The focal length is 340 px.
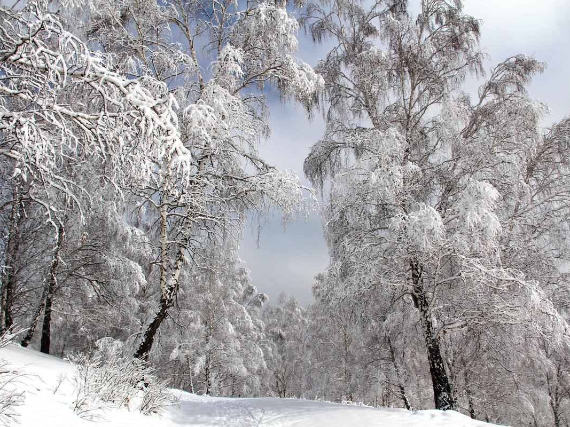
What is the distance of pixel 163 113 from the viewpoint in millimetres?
2977

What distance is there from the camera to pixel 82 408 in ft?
13.0

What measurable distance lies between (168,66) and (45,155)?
198 inches

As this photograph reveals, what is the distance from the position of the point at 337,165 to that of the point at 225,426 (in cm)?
664

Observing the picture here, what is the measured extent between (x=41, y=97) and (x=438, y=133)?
24.3 ft

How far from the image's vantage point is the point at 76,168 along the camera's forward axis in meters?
6.76

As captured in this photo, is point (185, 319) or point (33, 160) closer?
point (33, 160)

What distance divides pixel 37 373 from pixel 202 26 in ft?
25.0

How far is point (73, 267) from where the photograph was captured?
990 cm

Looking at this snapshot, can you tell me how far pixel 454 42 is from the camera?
28.7 feet

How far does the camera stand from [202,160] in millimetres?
7526

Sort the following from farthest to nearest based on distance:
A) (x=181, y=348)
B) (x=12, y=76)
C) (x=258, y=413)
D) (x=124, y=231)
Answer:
(x=181, y=348), (x=124, y=231), (x=258, y=413), (x=12, y=76)

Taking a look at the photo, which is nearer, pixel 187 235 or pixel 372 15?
pixel 187 235

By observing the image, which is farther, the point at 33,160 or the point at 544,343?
the point at 544,343

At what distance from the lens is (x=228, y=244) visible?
802 cm

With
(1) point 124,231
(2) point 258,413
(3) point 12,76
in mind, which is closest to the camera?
(3) point 12,76

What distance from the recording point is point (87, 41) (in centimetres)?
681

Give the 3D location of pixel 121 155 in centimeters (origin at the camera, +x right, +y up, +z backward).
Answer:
(-152, 54, -321)

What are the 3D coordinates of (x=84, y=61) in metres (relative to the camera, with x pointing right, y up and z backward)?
(-1.77, 1.34, -3.04)

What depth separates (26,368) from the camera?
13.9 ft

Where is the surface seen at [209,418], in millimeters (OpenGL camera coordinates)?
(-1315, -3566, -5966)

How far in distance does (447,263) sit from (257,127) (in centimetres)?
528

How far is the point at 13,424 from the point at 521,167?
9359 mm
